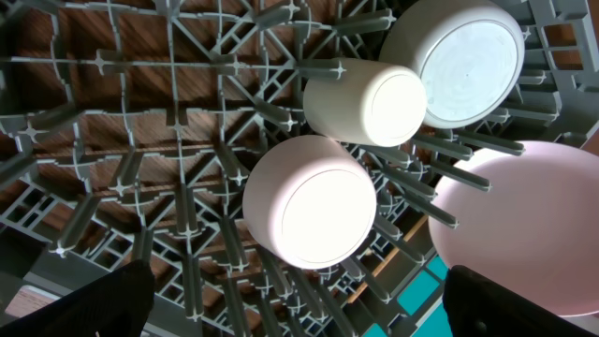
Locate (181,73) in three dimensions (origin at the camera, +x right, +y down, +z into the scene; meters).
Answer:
(-0.103, -0.083, 0.260)

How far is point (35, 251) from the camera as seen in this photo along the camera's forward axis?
23.9 centimetres

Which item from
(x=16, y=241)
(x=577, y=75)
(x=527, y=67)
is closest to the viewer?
(x=16, y=241)

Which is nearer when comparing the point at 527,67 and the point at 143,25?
the point at 143,25

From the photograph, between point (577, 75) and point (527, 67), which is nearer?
point (577, 75)

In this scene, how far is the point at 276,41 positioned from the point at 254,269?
0.771ft

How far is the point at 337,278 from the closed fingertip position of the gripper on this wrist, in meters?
0.306

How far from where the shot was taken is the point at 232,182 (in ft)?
0.950

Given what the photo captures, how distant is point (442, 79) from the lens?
244 mm

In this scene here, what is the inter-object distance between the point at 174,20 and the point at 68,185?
6.48 inches

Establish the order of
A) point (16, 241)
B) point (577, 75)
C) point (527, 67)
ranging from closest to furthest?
point (16, 241)
point (577, 75)
point (527, 67)

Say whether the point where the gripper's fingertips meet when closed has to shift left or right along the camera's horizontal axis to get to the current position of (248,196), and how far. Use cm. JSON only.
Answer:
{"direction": "left", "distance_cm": 4.2}

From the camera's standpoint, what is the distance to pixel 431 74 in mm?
241

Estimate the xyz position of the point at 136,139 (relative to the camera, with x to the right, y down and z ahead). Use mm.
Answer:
(-144, -26, 265)

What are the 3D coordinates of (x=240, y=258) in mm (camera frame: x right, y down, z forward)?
(-53, 78, 266)

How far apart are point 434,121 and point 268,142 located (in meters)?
0.155

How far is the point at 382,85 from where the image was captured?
20.7cm

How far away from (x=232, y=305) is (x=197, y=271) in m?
0.049

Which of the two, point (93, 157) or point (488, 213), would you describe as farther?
point (488, 213)

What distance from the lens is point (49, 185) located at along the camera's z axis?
0.799ft

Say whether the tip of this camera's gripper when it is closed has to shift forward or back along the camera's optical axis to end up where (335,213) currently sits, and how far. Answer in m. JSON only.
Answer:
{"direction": "forward", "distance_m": 0.151}

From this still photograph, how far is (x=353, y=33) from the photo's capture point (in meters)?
0.264

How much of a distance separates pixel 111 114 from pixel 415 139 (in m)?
0.307

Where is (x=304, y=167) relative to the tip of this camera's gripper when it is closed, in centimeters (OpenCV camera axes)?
(0.4, -3.5, 13.5)

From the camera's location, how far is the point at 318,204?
0.237m

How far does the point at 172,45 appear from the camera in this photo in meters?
0.244

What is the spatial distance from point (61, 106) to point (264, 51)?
164mm
